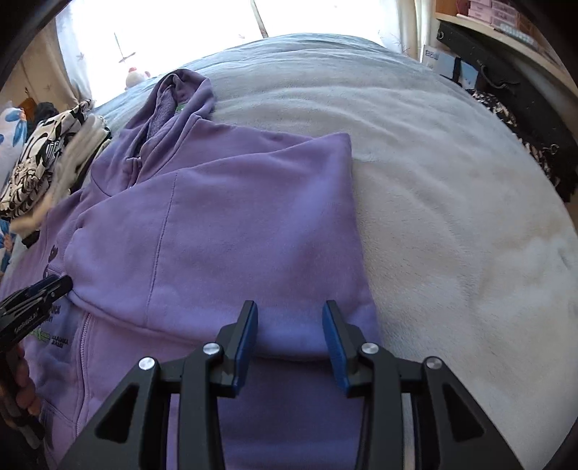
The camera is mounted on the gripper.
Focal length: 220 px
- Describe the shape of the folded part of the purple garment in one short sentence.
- It is roughly rectangular with soft, rounded edges.
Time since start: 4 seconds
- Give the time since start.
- 4 seconds
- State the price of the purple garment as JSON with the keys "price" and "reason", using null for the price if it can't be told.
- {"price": null, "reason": "The photo doesn't show what the garment cost."}
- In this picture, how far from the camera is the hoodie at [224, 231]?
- approximately 0.161 meters
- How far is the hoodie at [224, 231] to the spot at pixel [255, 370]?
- approximately 0.100 meters
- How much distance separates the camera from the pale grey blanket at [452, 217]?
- approximately 0.155 meters
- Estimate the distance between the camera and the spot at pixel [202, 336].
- approximately 0.121 meters
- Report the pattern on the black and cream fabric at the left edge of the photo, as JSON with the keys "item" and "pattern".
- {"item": "black and cream fabric", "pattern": "irregular dark and light markings"}
